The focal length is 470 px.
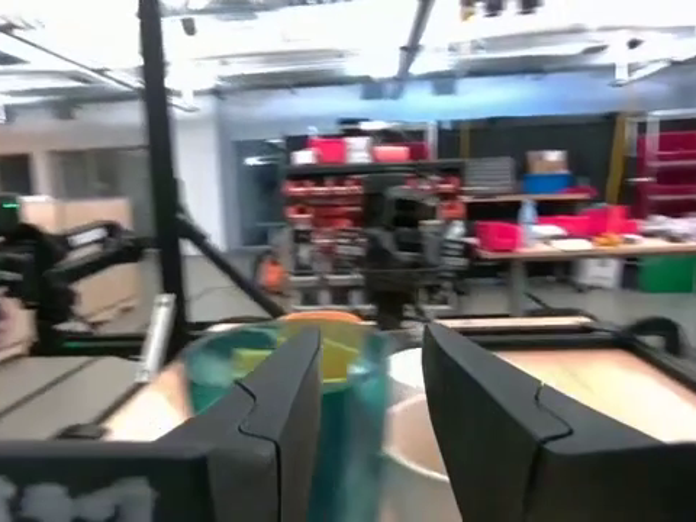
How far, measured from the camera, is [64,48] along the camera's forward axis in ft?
13.40

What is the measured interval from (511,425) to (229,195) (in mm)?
5305

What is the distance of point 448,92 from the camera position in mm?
4921

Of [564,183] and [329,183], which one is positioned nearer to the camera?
[329,183]

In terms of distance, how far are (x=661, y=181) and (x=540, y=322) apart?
456.0 centimetres

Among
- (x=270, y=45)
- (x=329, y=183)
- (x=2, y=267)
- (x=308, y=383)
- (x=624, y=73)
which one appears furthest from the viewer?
(x=624, y=73)

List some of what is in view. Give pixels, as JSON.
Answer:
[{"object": "teal cup", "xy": [361, 435]}]

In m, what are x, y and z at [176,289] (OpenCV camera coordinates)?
(-0.282, 0.046, 0.754)

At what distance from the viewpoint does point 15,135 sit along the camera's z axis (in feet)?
14.21

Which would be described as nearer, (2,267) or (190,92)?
(2,267)

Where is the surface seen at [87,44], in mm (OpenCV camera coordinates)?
(-2365, -1969, 4111)

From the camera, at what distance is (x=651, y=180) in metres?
4.54

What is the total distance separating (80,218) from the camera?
11.721 ft

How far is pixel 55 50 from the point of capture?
4.08 meters

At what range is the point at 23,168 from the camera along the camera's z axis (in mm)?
4347

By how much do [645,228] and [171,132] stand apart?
2665mm

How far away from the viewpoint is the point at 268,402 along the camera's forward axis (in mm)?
67
